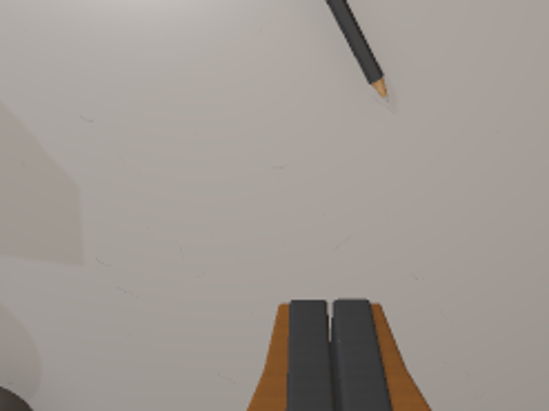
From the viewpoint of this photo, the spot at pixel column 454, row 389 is 24.7 cm away.
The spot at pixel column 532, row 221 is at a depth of 20.6 cm.
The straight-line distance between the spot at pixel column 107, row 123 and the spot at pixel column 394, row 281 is 16.2 cm.
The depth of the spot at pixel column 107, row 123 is 20.8 cm.
